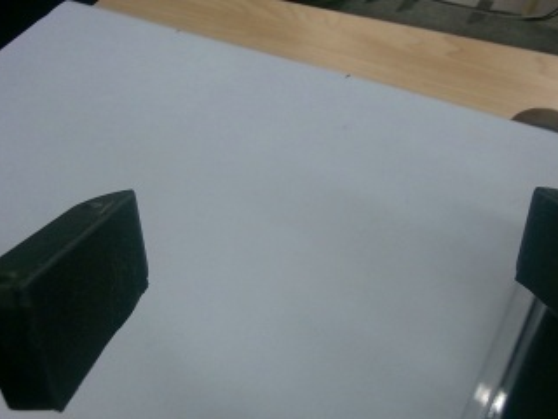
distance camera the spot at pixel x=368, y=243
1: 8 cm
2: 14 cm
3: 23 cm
3
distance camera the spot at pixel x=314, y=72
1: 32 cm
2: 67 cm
1
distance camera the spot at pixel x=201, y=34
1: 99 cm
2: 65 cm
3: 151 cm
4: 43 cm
4
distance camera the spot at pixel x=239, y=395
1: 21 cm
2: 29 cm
1
